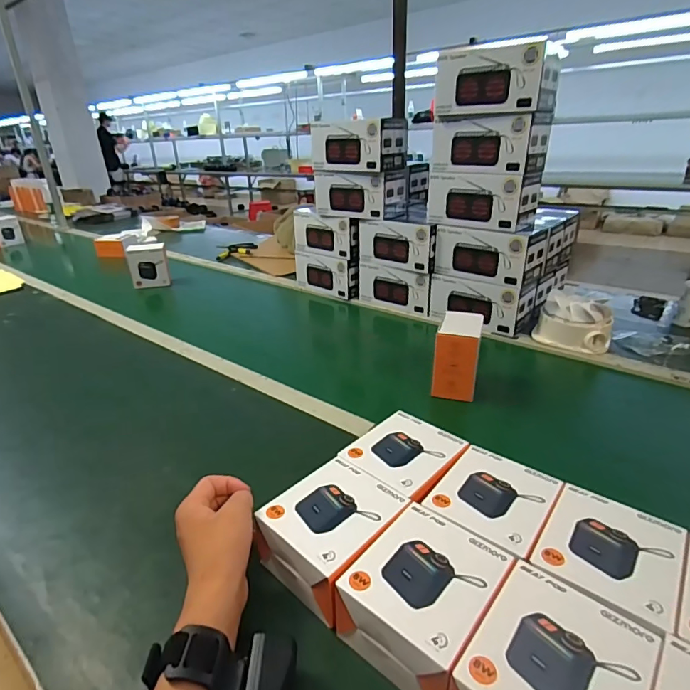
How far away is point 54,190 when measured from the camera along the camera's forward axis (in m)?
1.839

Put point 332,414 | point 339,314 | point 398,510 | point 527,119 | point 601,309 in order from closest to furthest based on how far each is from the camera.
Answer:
1. point 398,510
2. point 332,414
3. point 527,119
4. point 601,309
5. point 339,314

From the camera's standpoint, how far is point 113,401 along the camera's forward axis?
70.3cm

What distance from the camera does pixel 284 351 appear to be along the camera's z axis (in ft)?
4.016

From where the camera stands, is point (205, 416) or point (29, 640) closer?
point (29, 640)

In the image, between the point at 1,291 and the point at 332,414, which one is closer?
the point at 332,414

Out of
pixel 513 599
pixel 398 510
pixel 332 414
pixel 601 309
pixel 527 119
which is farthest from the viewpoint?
pixel 601 309

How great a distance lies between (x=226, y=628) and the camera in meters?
0.323

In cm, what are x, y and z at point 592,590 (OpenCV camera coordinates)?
(18.3, 18.2, 32.8)

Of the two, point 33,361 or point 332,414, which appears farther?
point 33,361

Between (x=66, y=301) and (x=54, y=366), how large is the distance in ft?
1.230

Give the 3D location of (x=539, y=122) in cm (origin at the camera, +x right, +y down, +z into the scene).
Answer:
(34.8, -39.8, 79.4)

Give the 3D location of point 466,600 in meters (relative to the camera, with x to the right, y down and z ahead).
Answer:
(0.089, 0.187, 0.324)

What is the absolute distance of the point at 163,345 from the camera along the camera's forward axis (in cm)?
87.3

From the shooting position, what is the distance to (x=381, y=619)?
0.314 metres

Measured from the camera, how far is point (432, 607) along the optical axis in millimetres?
320

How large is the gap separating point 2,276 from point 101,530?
1078 mm

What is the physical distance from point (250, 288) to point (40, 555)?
0.883m

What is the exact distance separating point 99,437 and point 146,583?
27.4 centimetres

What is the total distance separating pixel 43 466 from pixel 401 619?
48.5cm

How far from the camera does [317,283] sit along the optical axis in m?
1.139

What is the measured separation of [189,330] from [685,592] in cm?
117.4

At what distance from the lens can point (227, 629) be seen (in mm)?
322
